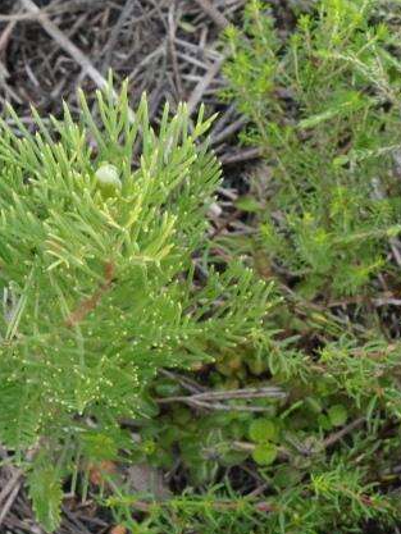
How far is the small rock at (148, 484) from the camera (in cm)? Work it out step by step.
Edge pixels: (127, 482), (164, 482)
Physical span: about 8.9 cm
Span in pixels = 164 - 127 = 37 px
Focal length: about 1280 px
Depth = focal length * physical span / span in pixels = 1280 * 8.9 / 37 = 307.9 cm
